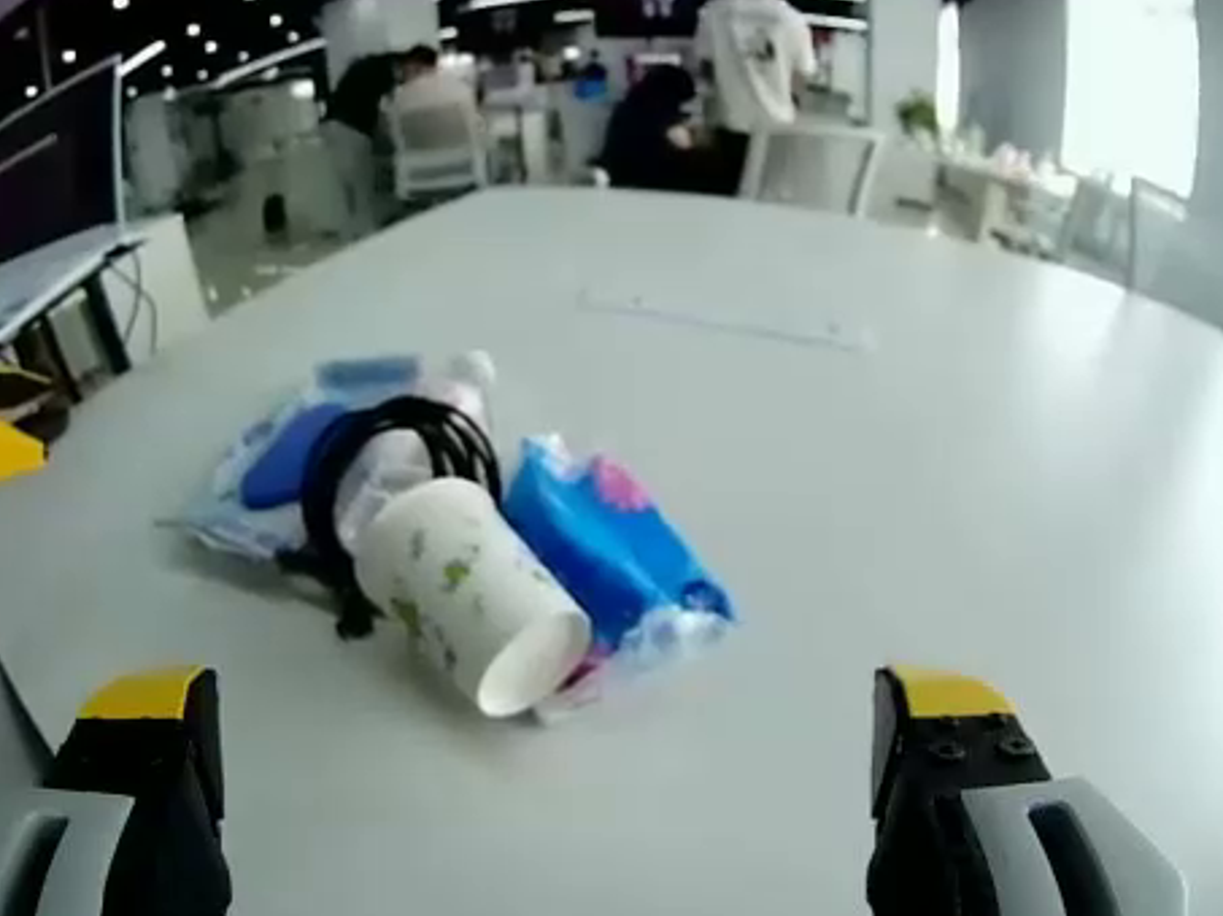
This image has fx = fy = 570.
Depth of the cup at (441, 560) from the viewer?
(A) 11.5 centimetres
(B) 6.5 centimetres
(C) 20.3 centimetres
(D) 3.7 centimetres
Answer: (C) 20.3 centimetres
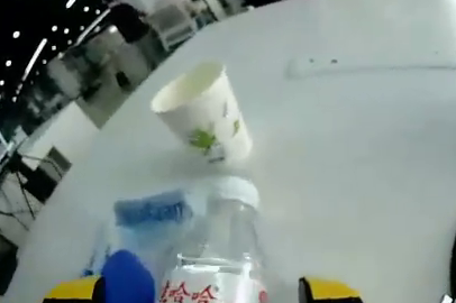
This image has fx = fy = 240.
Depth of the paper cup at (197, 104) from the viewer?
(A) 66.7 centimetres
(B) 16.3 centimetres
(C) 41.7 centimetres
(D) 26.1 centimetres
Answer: (B) 16.3 centimetres
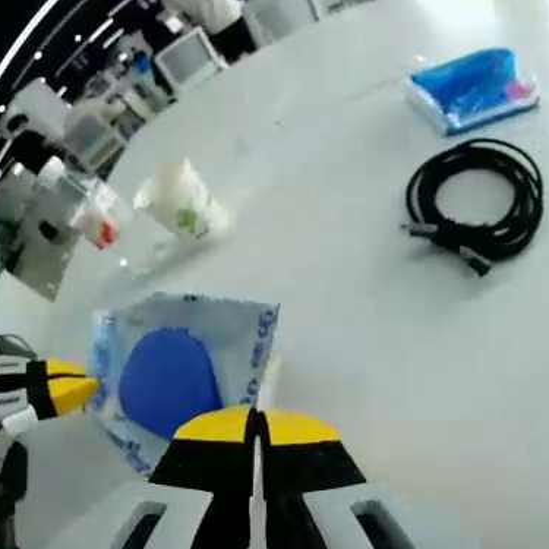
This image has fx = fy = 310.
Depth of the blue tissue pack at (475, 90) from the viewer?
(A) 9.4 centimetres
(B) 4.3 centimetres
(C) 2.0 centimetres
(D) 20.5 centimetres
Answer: (D) 20.5 centimetres
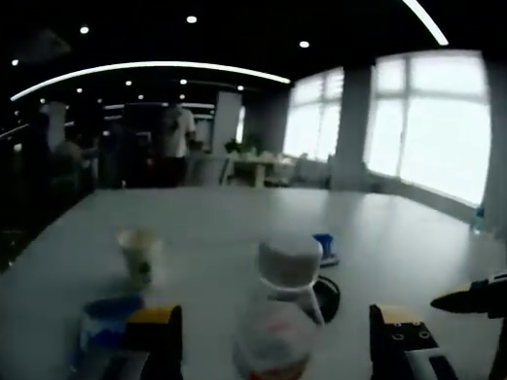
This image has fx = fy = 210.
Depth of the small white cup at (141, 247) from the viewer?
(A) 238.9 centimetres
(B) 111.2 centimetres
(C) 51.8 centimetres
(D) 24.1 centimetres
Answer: (D) 24.1 centimetres
